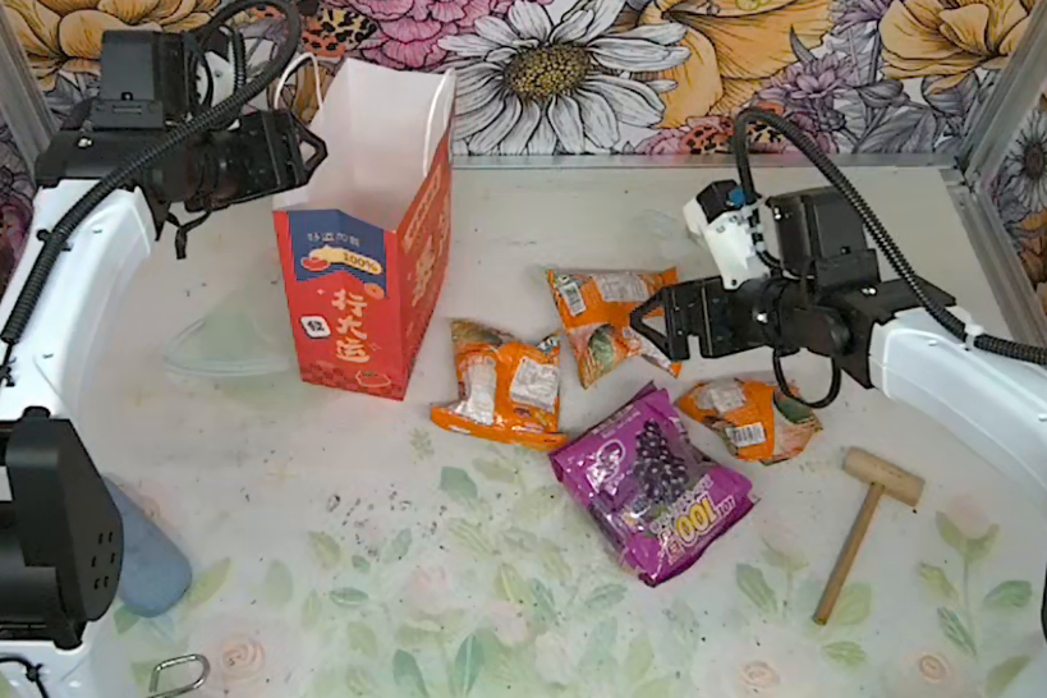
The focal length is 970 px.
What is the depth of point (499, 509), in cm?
94.1
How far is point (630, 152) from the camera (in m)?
1.287
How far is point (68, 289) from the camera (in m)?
0.548
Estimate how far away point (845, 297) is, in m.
0.678
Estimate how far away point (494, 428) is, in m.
0.950
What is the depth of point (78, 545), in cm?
49.1
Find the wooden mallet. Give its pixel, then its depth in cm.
(884, 477), 94.2 cm
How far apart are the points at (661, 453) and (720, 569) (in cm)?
13.0
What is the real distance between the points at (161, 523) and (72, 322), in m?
0.460
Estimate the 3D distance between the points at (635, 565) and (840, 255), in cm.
33.4
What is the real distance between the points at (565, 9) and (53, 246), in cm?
69.6
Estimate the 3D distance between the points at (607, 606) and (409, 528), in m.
0.198
